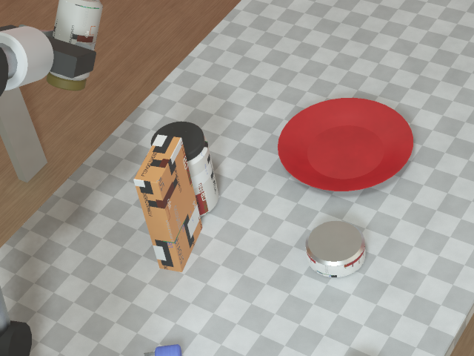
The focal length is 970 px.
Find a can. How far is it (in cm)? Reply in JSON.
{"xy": [335, 248], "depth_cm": 137.2}
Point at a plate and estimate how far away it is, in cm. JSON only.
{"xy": [345, 144], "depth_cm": 156.3}
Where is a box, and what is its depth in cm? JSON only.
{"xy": [169, 202], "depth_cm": 133.8}
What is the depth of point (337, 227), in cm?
140.0
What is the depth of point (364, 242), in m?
1.378
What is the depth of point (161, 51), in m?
3.263
